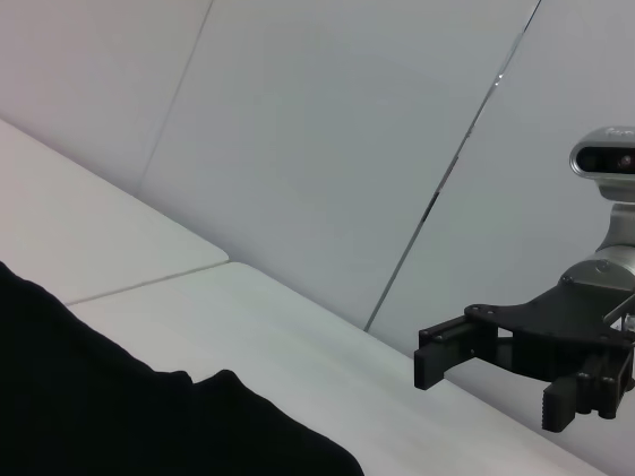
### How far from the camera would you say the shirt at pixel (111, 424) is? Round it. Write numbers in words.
Forty-six centimetres

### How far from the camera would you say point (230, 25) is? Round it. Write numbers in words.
Eighty-eight centimetres

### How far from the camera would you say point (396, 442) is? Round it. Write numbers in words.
Sixty-four centimetres

